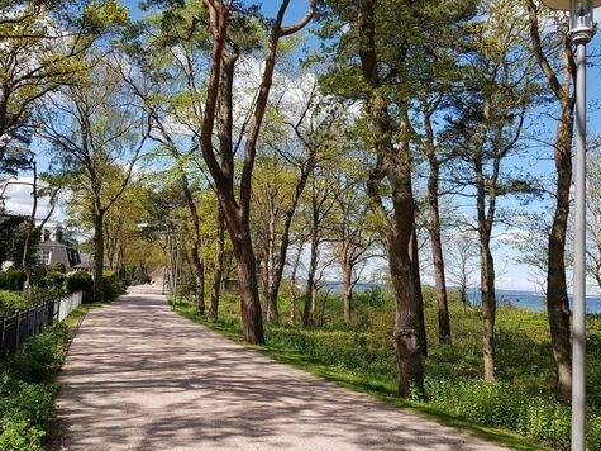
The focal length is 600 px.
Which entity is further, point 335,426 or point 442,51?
point 442,51

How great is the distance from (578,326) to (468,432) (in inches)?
124

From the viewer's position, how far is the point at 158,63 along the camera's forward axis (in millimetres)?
24203

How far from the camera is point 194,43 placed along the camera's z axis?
24.0 m

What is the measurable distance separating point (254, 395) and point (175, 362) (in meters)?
3.76

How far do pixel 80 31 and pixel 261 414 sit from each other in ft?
45.0

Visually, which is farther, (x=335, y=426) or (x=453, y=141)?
(x=453, y=141)

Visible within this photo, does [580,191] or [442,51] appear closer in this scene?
[580,191]

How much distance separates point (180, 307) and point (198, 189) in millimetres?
11103

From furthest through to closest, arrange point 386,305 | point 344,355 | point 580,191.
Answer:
1. point 386,305
2. point 344,355
3. point 580,191

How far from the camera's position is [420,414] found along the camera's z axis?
8672 millimetres

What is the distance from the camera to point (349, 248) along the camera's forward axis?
38.0 meters

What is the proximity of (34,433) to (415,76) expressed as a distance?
854 cm

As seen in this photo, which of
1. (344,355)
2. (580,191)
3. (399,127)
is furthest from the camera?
(344,355)

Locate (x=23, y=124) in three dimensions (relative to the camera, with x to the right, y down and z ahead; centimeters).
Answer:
(-1242, -451, 2649)

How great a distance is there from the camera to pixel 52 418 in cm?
732

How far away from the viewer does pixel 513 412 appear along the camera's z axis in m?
9.13

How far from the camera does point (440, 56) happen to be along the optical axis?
41.0 ft

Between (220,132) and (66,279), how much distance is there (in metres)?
20.5

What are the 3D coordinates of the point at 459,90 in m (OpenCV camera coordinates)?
(4.02, -3.41, 15.44)

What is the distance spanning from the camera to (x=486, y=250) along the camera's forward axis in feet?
57.5

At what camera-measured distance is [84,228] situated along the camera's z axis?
5955cm

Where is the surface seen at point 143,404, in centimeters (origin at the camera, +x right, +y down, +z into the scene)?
(-220, 251, 832)
